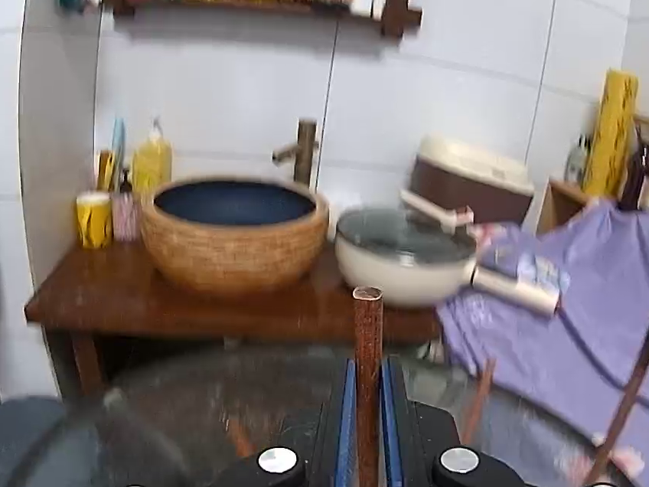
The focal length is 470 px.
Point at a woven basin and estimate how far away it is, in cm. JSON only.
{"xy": [234, 231], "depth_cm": 75.7}
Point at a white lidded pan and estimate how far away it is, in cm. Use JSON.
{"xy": [406, 255], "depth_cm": 83.6}
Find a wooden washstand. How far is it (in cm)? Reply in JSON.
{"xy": [119, 298], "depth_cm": 77.1}
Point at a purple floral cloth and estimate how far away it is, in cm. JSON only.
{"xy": [604, 315], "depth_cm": 88.8}
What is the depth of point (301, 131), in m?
1.048
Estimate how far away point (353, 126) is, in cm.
116.1
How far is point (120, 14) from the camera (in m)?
0.900
